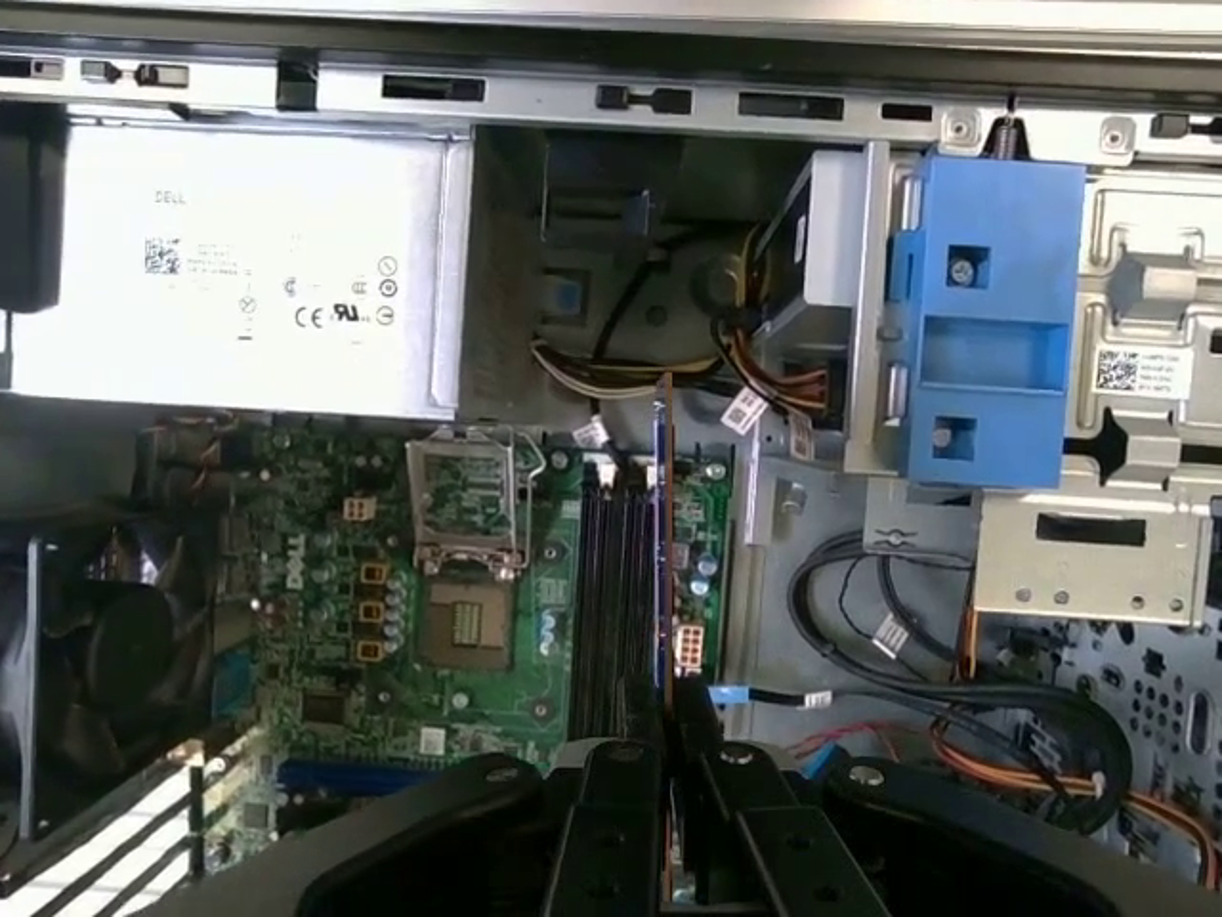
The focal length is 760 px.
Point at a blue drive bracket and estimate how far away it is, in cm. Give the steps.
Location: (993, 316)
Endpoints: (965, 485), (992, 160)
Span in the image = √((992 − 965)² + (485 − 160)²) = 326 px
Real span ≈ 8.1 cm
Distance from the camera = focal length × real span / span in the image = 760 × 8.1 / 326 = 18.9 cm
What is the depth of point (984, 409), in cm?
18.9
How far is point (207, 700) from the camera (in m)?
0.307
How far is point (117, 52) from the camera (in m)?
0.196
